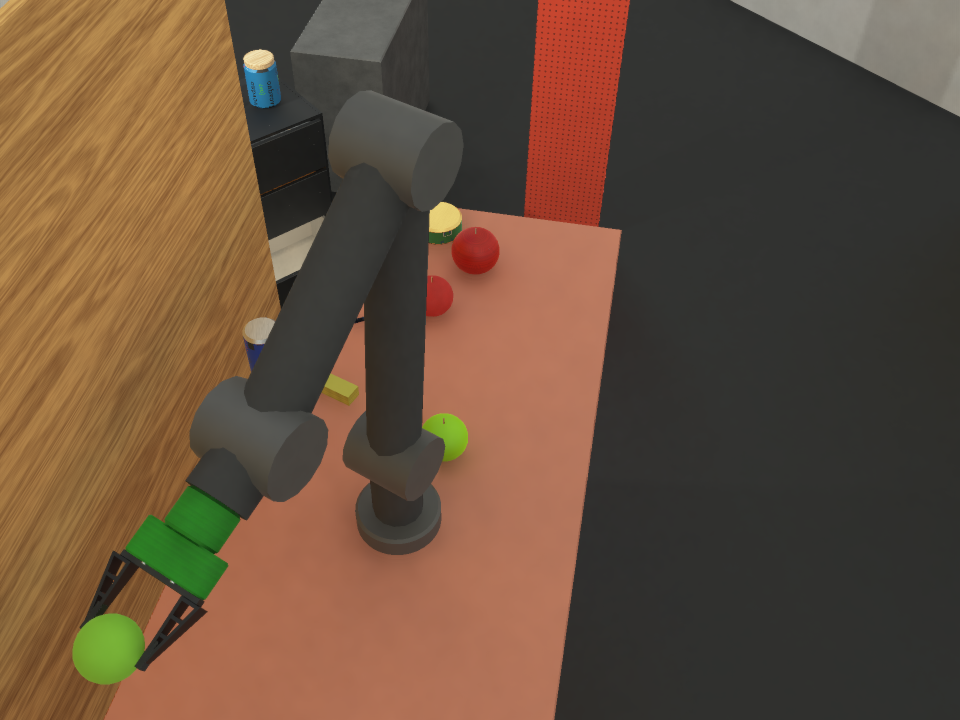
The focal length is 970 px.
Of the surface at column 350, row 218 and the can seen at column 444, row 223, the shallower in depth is the surface at column 350, row 218.
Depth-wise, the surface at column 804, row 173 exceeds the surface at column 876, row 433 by 0.80 m.
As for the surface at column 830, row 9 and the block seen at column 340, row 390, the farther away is the surface at column 830, row 9.
